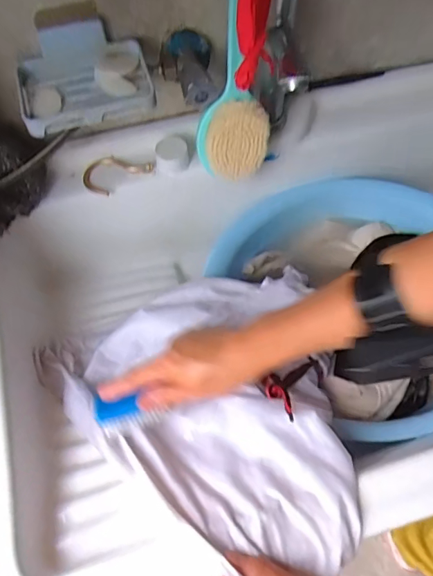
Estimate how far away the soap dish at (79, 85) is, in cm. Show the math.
Edge pixels: (17, 92), (145, 60)
Physical size ≈ 12.8 cm
Apparent size = √((145 - 17)² + (92 - 60)²) = 132 px
Focal length ≈ 450 px
Depth = focal length × physical size / apparent size = 450 × 12.8 / 132 = 43.6 cm
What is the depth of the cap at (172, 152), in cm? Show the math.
Edge pixels: (172, 135), (172, 174)
Physical size ≈ 4.8 cm
Apparent size = 174 - 135 = 39 px
Depth = focal length × physical size / apparent size = 450 × 4.8 / 39 = 55.4 cm
